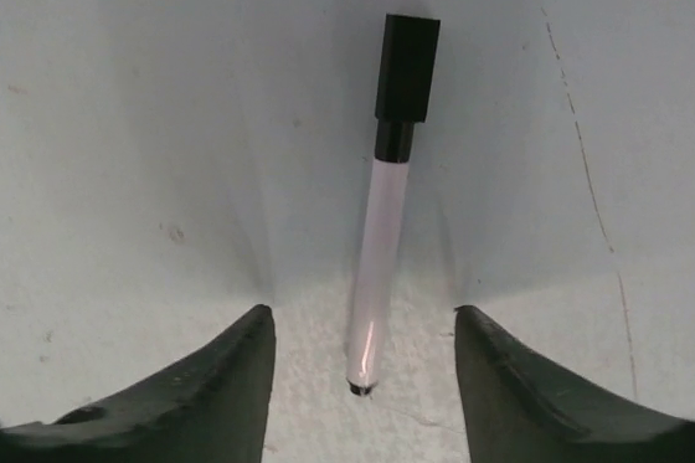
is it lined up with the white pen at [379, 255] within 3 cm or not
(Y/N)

Y

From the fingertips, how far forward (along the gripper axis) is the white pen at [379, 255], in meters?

around 0.014 m

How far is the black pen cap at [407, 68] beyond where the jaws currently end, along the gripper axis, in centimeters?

around 2.8 cm

